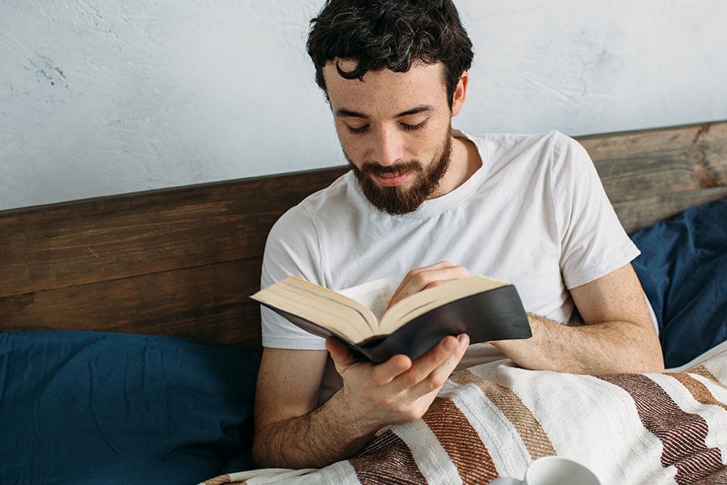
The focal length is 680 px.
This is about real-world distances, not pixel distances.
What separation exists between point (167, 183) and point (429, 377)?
34.1 inches

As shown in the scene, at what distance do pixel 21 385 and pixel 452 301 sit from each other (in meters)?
0.91

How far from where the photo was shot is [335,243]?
1273 millimetres

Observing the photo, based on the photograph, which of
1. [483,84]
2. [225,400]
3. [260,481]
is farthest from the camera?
[483,84]

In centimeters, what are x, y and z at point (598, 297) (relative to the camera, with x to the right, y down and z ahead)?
(44, 10, 128)

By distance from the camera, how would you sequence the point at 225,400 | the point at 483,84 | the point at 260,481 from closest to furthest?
the point at 260,481
the point at 225,400
the point at 483,84

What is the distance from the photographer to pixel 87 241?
4.48 ft

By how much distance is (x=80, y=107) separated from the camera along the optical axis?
4.54 ft

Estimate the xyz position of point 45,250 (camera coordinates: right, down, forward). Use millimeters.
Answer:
(-624, 15, 1342)

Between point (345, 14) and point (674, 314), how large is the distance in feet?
3.29

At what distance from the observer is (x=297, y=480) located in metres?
0.99

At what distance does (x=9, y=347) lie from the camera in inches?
50.8

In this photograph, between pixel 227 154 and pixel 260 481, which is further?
pixel 227 154

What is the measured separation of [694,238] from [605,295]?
55 centimetres

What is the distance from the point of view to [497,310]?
2.57 feet

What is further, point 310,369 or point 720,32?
point 720,32

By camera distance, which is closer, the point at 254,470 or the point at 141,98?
the point at 254,470

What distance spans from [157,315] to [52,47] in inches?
22.4

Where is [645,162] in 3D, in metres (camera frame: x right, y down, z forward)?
(0.70, -0.20, 1.71)

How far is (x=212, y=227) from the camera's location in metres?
1.44

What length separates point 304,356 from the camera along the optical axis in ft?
4.01

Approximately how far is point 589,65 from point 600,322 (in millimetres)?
775

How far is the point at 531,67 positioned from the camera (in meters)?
1.70
